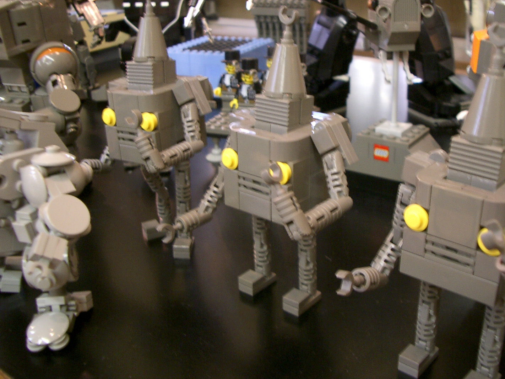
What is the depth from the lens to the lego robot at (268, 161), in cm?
22.4
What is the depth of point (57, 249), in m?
0.196
